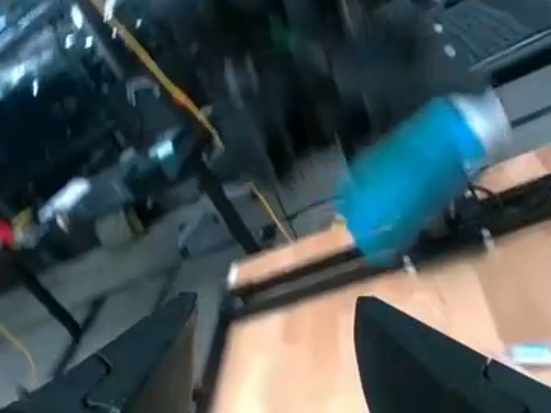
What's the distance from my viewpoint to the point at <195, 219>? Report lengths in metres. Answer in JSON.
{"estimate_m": 3.501}

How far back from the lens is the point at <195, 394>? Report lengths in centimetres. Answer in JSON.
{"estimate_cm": 68.8}

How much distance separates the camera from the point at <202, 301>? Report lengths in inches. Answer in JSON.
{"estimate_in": 105.0}

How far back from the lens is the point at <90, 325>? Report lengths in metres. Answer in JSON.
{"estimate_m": 3.097}

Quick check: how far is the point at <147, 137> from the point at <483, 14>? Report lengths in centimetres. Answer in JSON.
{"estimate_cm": 243.5}

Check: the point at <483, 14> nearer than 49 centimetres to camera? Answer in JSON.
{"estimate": false}

